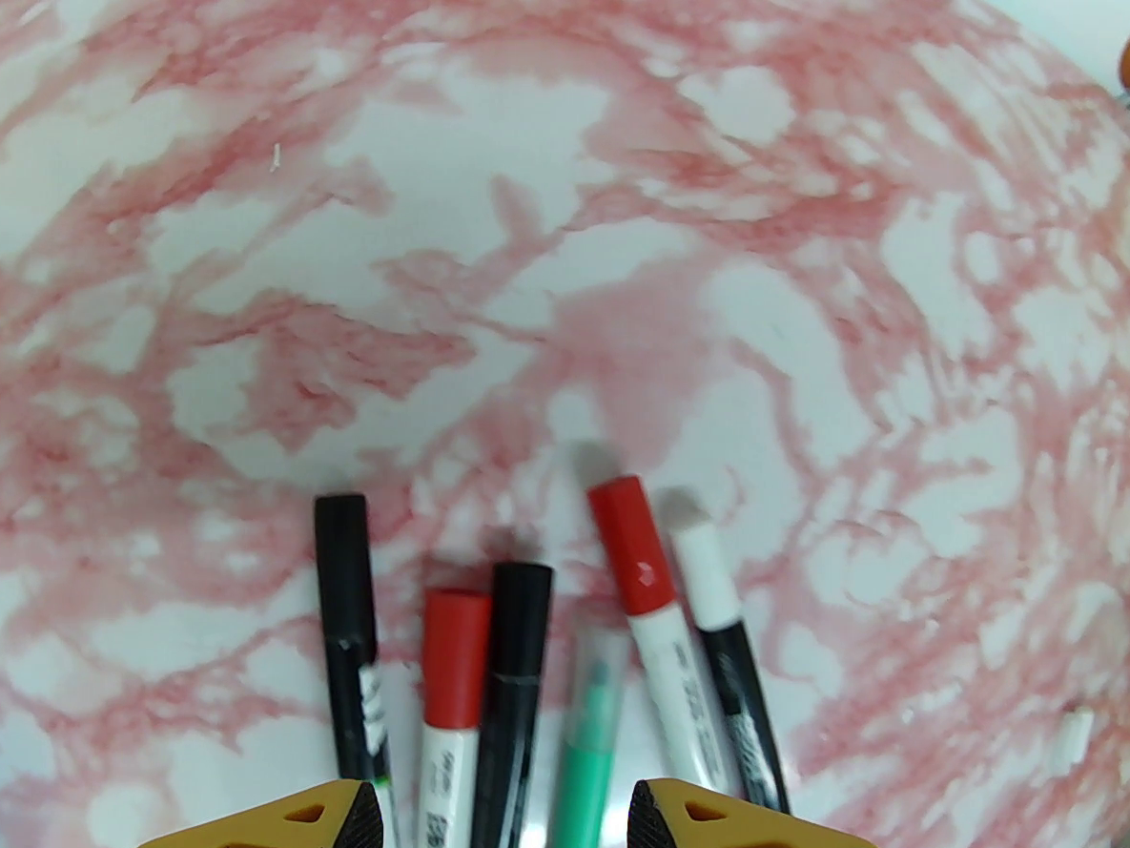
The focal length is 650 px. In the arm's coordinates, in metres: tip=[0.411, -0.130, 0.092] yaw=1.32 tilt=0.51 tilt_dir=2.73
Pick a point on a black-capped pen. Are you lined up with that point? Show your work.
Black-capped pen: at (358, 687)
Going straight down, the gripper lands at: (444, 671)
Offset right in the image ≈ -0.023 m
Offset up in the image ≈ -0.005 m
Image right, in the arm's axes = (cos(yaw), sin(yaw)) = (cos(1.32), sin(1.32)) = (0.248, 0.969)
Image up, in the arm's axes = (-sin(yaw), cos(yaw)) = (-0.969, 0.248)
Move = offset right × image right + offset up × image up = -0.023 × (0.248, 0.969) + (-0.005) × (-0.969, 0.248) = (-0.001, -0.024) m
New position = tip + move = (0.411, -0.130) + (-0.001, -0.024) = (0.410, -0.154) m
Distance to move = √((-0.001)² + (-0.024)²) = 0.024 m
Lined up (within 0.02 m)? 0.024 ≥ 0.02, so no
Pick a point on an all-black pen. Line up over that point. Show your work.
All-black pen: at (506, 764)
Going straight down, the gripper lands at: (444, 671)
Offset right in the image ≈ 0.017 m
Offset up in the image ≈ -0.029 m
Image right, in the arm's axes = (cos(yaw), sin(yaw)) = (cos(1.32), sin(1.32)) = (0.248, 0.969)
Image up, in the arm's axes = (-sin(yaw), cos(yaw)) = (-0.969, 0.248)
Move = offset right × image right + offset up × image up = 0.017 × (0.248, 0.969) + (-0.029) × (-0.969, 0.248) = (0.032, 0.009) m
New position = tip + move = (0.411, -0.130) + (0.032, 0.009) = (0.443, -0.121) m
Distance to move = √(0.032² + 0.009²) = 0.033 m
Lined up before moving (within 0.02 m)? 0.033 ≥ 0.02, so no
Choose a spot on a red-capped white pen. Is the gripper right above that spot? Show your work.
Red-capped white pen: at (448, 774)
Going straight down, the gripper lands at: (444, 671)
Offset right in the image ≈ 0.000 m
Offset up in the image ≈ -0.030 m
Image right, in the arm's axes = (cos(yaw), sin(yaw)) = (cos(1.32), sin(1.32)) = (0.248, 0.969)
Image up, in the arm's axes = (-sin(yaw), cos(yaw)) = (-0.969, 0.248)
Move = offset right × image right + offset up × image up = 0.000 × (0.248, 0.969) + (-0.030) × (-0.969, 0.248) = (0.029, -0.007) m
New position = tip + move = (0.411, -0.130) + (0.029, -0.007) = (0.440, -0.137) m
Distance to move = √(0.029² + (-0.007)²) = 0.030 m
Lined up (within 0.02 m)? 0.030 ≥ 0.02, so no
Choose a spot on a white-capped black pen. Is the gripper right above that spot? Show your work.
White-capped black pen: at (729, 657)
Going straight down, the gripper lands at: (444, 671)
Offset right in the image ≈ 0.084 m
Offset up in the image ≈ -0.001 m
Image right, in the arm's axes = (cos(yaw), sin(yaw)) = (cos(1.32), sin(1.32)) = (0.248, 0.969)
Image up, in the arm's axes = (-sin(yaw), cos(yaw)) = (-0.969, 0.248)
Move = offset right × image right + offset up × image up = 0.084 × (0.248, 0.969) + (-0.001) × (-0.969, 0.248) = (0.022, 0.081) m
New position = tip + move = (0.411, -0.130) + (0.022, 0.081) = (0.433, -0.049) m
Distance to move = √(0.022² + 0.081²) = 0.084 m
Lined up (within 0.02 m)? 0.084 ≥ 0.02, so no
